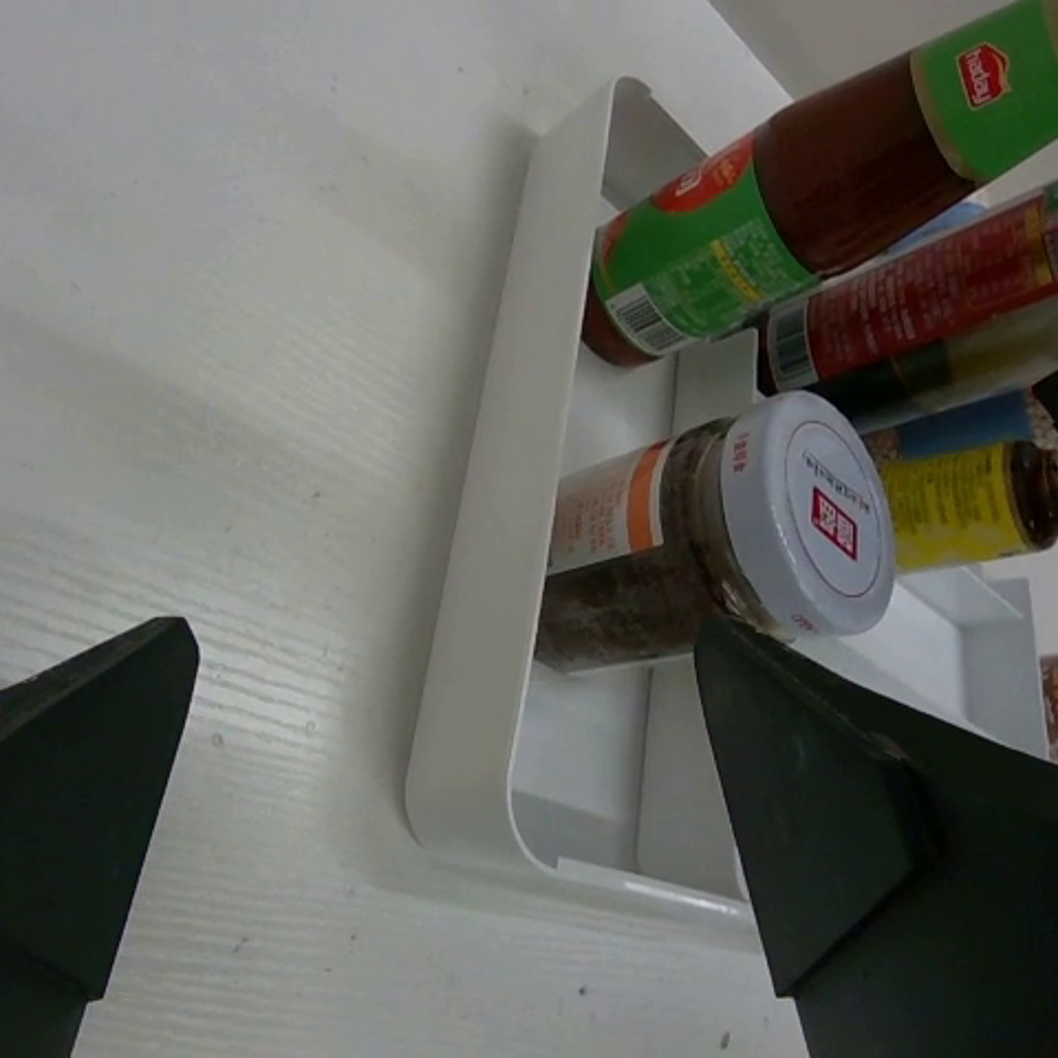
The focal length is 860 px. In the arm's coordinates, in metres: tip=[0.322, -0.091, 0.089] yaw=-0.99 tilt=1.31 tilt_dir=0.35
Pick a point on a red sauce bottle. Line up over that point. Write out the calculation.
Red sauce bottle: at (878, 153)
Going straight down, the gripper lands at: (240, 695)
Gap right in the image ≈ 0.111 m
Gap up in the image ≈ 0.142 m
Image right, in the arm's axes = (cos(yaw), sin(yaw)) = (cos(-0.99), sin(-0.99)) = (0.549, -0.836)
Image up, in the arm's axes = (-sin(yaw), cos(yaw)) = (0.836, 0.549)
Move = gap right · image right + gap up · image up = 0.111 · (0.549, -0.836) + 0.142 · (0.836, 0.549) = (0.180, -0.015) m
New position = tip + move = (0.322, -0.091) + (0.180, -0.015) = (0.502, -0.106) m
Distance to move = √(0.180² + (-0.015)²) = 0.181 m
Lined up already (within 0.02 m)? 0.181 ≥ 0.02, so no
